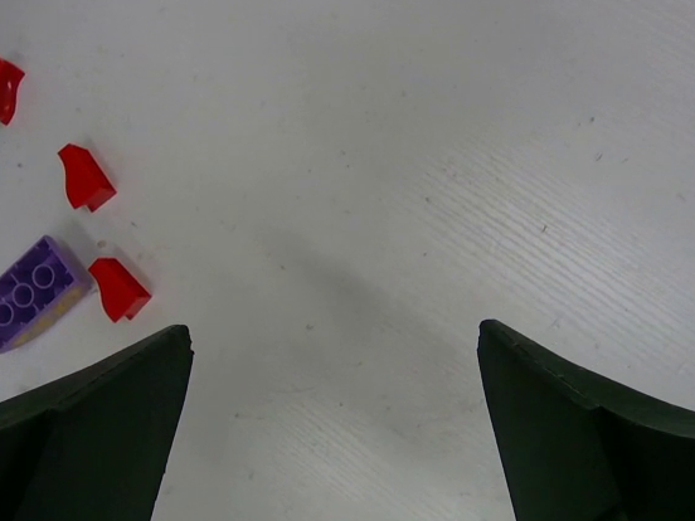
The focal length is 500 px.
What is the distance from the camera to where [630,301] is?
9.53 inches

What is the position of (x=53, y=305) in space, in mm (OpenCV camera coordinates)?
(-157, 24, 265)

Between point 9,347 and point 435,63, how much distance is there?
27.6 cm

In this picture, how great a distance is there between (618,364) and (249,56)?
0.250 metres

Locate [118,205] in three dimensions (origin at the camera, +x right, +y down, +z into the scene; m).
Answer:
(-0.129, -0.031, 0.282)

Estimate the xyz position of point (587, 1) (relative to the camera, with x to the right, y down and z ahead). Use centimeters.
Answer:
(12.0, -12.9, 24.7)

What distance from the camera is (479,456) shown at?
25.1 centimetres

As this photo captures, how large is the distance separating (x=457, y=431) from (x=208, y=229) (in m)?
0.170

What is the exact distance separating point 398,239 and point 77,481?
19.4 cm

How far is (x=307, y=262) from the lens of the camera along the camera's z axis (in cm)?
26.6

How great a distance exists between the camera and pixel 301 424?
26.5cm

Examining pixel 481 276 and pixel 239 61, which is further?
pixel 239 61

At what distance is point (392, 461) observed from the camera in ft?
0.845

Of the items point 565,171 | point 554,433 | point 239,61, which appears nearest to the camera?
point 554,433

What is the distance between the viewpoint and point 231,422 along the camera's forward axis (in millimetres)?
270

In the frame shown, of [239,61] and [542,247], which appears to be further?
[239,61]

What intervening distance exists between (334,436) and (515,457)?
161mm

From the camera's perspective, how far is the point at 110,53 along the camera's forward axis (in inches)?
11.19

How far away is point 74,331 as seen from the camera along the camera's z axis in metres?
0.285

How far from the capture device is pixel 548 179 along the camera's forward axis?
249 mm

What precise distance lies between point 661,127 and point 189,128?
0.244 metres

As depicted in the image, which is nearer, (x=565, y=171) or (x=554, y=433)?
(x=554, y=433)

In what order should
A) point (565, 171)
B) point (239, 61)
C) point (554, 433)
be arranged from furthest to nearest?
point (239, 61) → point (565, 171) → point (554, 433)
